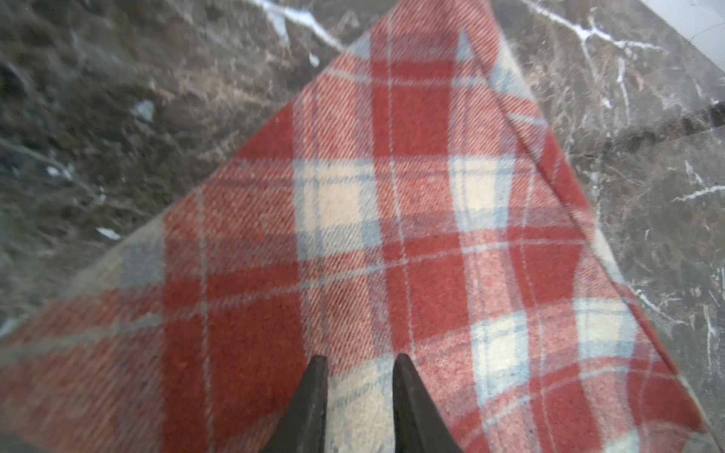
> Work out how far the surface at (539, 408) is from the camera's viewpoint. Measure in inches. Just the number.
6
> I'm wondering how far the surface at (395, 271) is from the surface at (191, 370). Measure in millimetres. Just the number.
91
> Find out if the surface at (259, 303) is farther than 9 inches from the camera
No.
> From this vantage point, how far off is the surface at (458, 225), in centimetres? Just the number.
15
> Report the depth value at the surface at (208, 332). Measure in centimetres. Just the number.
10
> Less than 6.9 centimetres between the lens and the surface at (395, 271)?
No.
